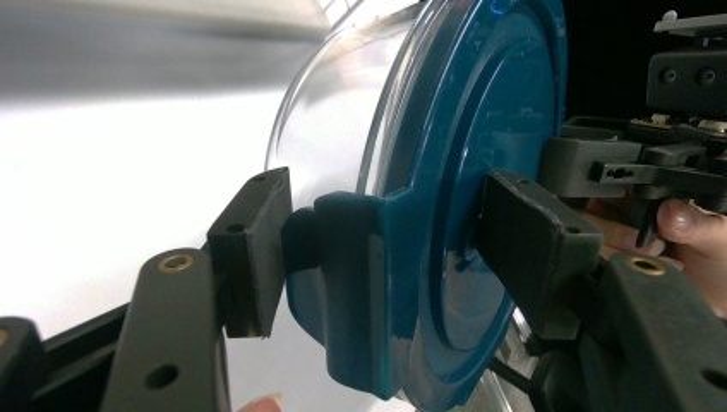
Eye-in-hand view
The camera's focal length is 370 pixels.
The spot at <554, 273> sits 0.08 metres from the camera.
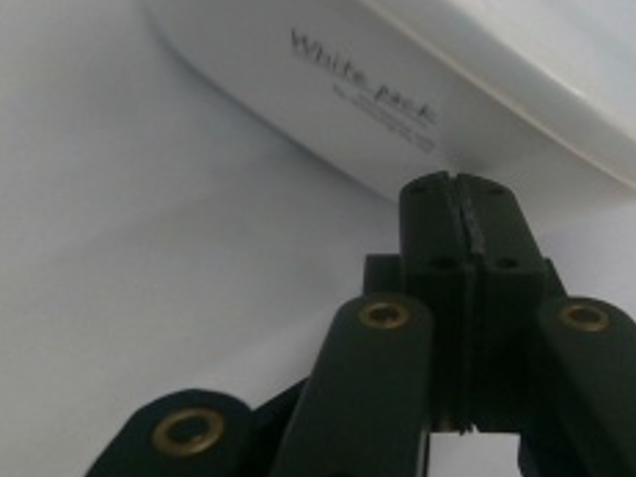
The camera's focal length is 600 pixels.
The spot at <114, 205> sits 0.11 metres from the camera.
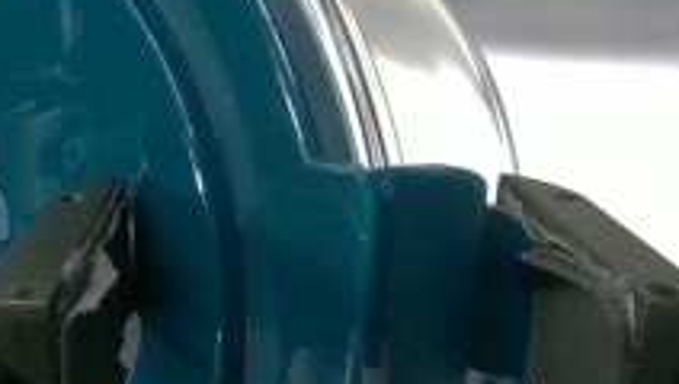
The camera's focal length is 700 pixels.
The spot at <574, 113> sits 0.25 metres from the camera.
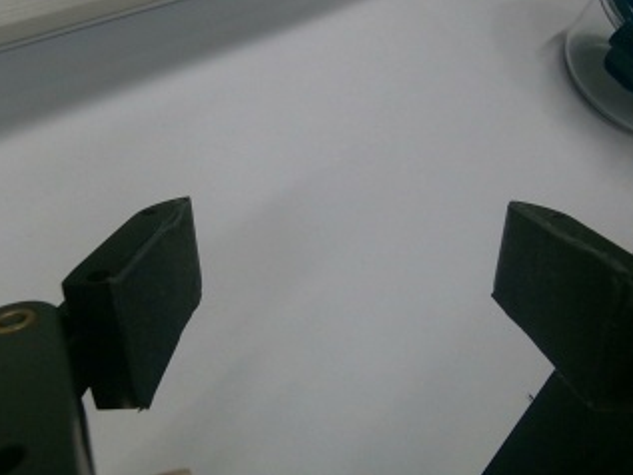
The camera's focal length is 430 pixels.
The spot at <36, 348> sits 0.06 metres from the camera.
